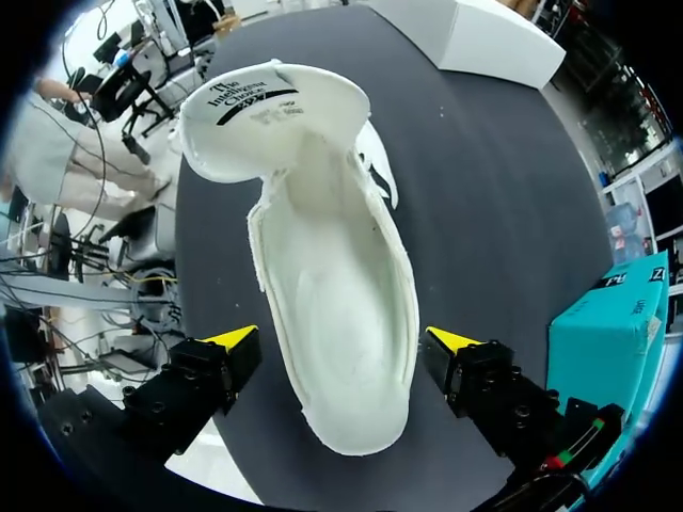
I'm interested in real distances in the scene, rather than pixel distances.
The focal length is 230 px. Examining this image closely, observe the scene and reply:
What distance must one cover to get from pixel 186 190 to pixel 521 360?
1.459 feet

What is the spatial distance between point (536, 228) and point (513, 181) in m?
0.07

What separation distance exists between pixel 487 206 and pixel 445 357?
196mm

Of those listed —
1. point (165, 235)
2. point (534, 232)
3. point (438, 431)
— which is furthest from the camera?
point (165, 235)

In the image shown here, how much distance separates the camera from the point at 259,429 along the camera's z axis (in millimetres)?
171

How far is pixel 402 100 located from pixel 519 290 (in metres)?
0.27

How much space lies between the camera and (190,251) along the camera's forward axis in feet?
0.68

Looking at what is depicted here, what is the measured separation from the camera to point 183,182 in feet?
0.74

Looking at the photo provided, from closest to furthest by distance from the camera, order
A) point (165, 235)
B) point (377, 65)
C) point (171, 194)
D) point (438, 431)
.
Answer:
point (438, 431)
point (377, 65)
point (165, 235)
point (171, 194)

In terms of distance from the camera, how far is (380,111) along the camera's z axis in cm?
23.2

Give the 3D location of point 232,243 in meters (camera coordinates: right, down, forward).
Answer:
(-0.110, -0.007, 0.206)

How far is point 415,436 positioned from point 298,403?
0.13 metres

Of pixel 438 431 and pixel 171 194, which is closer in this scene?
pixel 438 431

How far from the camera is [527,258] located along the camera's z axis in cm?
19.4

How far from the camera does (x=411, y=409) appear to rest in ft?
0.57

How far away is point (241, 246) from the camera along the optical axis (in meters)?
0.20

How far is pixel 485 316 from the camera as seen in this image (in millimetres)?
186

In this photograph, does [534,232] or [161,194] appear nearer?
[534,232]

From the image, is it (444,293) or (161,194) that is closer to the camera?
(444,293)

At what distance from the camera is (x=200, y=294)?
7.79 inches

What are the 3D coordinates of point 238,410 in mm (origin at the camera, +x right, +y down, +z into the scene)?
(-109, 167, 175)

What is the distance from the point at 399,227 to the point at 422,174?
6.5 centimetres

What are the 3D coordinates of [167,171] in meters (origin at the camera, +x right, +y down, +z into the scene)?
(-1.182, -0.539, 1.116)
